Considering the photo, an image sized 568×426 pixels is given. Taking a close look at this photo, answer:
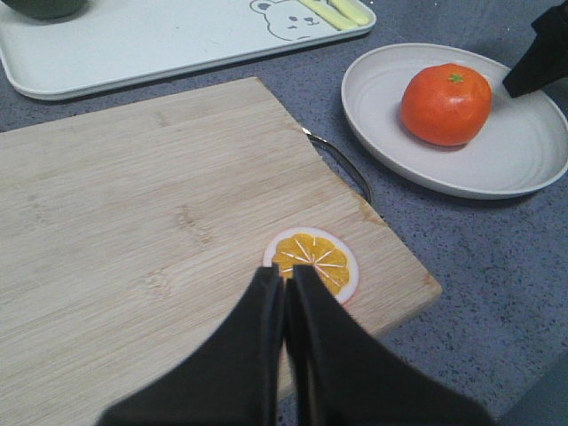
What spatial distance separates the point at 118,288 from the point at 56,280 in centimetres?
3.3

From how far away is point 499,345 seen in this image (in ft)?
0.870

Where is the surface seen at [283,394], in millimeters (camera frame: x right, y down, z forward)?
(0, 76, 165)

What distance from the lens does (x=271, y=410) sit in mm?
79

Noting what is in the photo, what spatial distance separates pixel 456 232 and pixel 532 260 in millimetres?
55

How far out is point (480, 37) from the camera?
1.743 ft

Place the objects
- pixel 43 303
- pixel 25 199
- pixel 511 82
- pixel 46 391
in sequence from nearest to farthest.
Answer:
pixel 46 391, pixel 43 303, pixel 25 199, pixel 511 82

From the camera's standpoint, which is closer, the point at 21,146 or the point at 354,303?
the point at 354,303

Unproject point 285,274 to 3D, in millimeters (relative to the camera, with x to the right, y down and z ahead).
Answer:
(0, 48, 256)

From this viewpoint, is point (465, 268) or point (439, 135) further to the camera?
point (439, 135)

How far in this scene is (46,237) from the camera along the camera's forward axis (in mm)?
256

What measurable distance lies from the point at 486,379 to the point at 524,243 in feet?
0.381

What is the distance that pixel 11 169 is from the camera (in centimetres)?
28.4

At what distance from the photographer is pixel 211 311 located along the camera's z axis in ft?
0.788

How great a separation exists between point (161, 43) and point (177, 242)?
24.2 centimetres

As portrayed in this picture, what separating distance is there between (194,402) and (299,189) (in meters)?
0.247

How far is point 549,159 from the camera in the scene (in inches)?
14.90

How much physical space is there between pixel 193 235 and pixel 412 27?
1.313 ft

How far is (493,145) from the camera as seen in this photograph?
39.2cm

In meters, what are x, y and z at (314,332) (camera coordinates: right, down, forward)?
(0.006, 0.027, 0.084)

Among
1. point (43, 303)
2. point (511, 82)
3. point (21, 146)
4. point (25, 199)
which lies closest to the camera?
point (43, 303)

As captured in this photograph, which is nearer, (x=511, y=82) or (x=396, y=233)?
(x=396, y=233)

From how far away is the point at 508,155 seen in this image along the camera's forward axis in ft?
1.261
